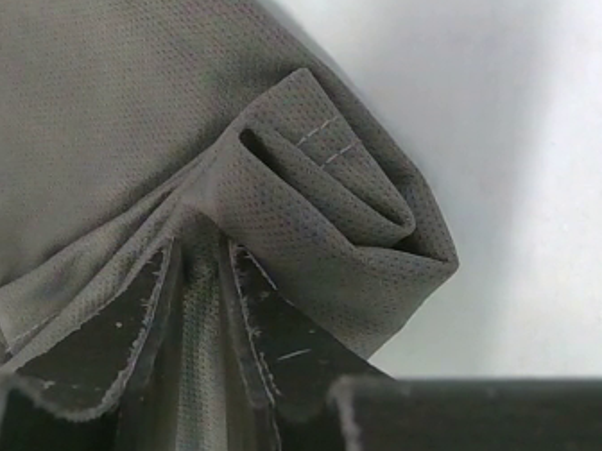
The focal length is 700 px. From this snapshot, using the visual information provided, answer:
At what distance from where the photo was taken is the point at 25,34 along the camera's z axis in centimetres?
16.0

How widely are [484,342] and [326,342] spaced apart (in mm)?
62

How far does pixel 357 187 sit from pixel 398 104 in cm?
1.8

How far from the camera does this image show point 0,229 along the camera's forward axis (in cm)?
18.1

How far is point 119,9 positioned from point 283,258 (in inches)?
2.59

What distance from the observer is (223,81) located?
0.482 ft

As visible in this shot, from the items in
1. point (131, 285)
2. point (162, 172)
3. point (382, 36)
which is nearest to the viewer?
point (131, 285)

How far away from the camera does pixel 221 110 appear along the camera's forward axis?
149mm

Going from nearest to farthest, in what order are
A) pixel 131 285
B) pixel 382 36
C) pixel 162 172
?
pixel 131 285
pixel 382 36
pixel 162 172

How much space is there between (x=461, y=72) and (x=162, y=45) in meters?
0.063

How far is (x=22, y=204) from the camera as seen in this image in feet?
0.578

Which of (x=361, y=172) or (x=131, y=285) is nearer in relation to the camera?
(x=131, y=285)

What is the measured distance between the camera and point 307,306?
14.8 cm

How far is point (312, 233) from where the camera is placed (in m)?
0.139

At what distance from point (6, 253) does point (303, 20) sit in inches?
4.04

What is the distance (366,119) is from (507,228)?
1.31 inches

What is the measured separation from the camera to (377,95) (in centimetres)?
13.9

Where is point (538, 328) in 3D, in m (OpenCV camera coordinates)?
(0.044, 0.019, 0.140)

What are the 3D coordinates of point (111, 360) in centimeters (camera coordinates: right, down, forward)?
(-2.3, 1.6, 8.3)

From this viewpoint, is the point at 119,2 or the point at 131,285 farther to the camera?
the point at 119,2

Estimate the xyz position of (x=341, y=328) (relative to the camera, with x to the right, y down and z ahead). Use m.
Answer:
(0.008, 0.021, 0.151)

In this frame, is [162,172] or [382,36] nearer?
[382,36]

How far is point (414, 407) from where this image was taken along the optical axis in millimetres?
35
